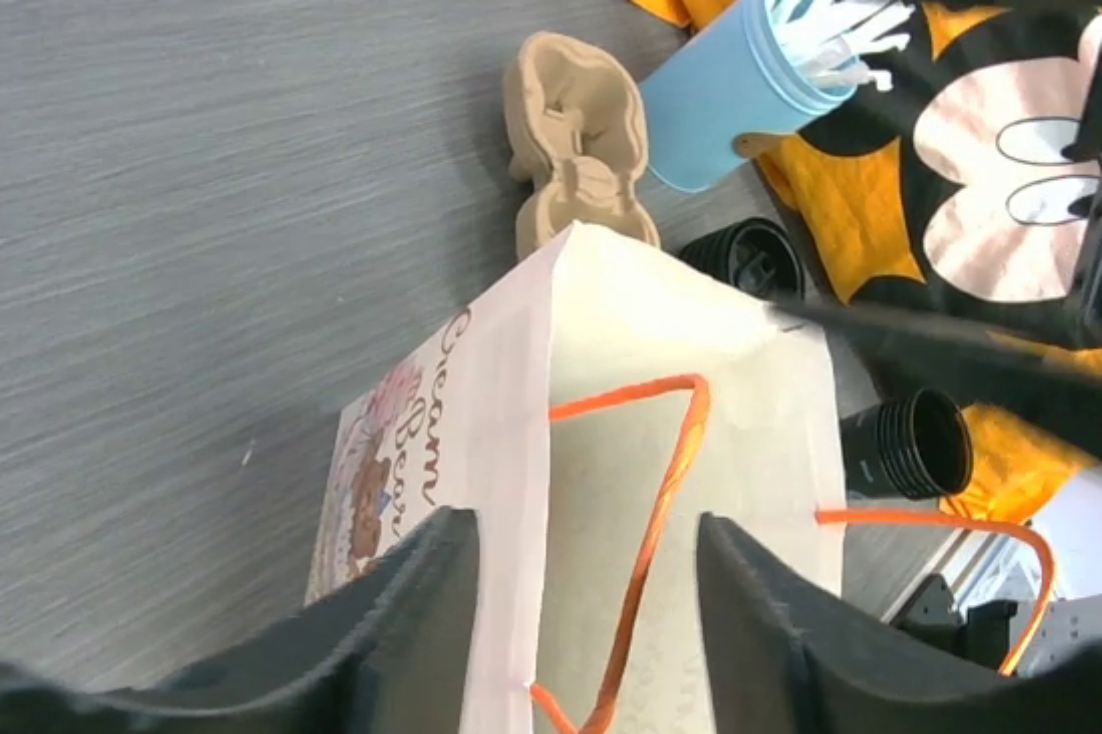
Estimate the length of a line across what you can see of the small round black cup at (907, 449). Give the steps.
Real span: about 7.7 cm
Edge pixels: (901, 400), (913, 498)
Span in the image = sqrt((913 - 901)^2 + (498 - 400)^2) = 99 px
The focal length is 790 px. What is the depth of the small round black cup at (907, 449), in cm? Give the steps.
Depth = focal length * real span / span in the image = 790 * 7.7 / 99 = 61.4 cm
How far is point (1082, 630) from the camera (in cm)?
52.1
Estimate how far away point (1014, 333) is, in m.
0.66
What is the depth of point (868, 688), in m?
0.06
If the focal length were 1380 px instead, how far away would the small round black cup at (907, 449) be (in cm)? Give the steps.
Depth = focal length * real span / span in the image = 1380 * 7.7 / 99 = 107.3 cm
